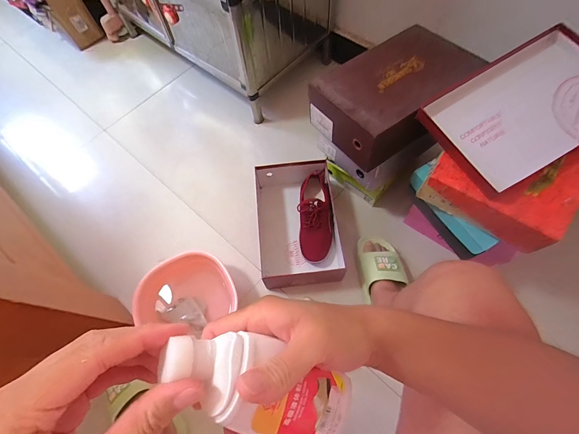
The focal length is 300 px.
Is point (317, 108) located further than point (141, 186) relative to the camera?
No

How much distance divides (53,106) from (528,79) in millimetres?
1509

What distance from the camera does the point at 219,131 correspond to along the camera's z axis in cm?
109.4

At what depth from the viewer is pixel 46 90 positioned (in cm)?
121.3

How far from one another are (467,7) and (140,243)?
1.090 metres

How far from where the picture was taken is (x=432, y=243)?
85.6 cm

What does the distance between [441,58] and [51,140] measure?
1268 millimetres

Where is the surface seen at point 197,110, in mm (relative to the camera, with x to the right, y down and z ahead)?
(-358, -418, 1178)

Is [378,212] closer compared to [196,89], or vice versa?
[378,212]

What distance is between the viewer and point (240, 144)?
1.043 metres

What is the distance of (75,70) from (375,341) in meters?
1.603

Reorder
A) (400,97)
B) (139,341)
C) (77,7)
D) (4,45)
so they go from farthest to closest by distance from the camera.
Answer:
(4,45)
(77,7)
(400,97)
(139,341)

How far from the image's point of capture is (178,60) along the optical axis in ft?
4.222

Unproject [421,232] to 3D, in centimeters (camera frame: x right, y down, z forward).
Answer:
(37.7, 4.5, 86.4)

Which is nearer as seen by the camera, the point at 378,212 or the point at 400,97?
the point at 400,97

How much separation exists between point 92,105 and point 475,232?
136.1 cm

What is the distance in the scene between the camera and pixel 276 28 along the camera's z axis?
88.9 centimetres

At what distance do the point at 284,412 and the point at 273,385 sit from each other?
1.47 inches

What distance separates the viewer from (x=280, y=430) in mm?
184

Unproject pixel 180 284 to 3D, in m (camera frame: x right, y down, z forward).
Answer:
(-0.271, 0.168, 0.753)

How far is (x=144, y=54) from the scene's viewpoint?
4.332ft

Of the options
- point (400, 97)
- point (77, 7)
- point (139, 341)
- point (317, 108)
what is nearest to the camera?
point (139, 341)

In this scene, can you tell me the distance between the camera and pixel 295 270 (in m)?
0.822
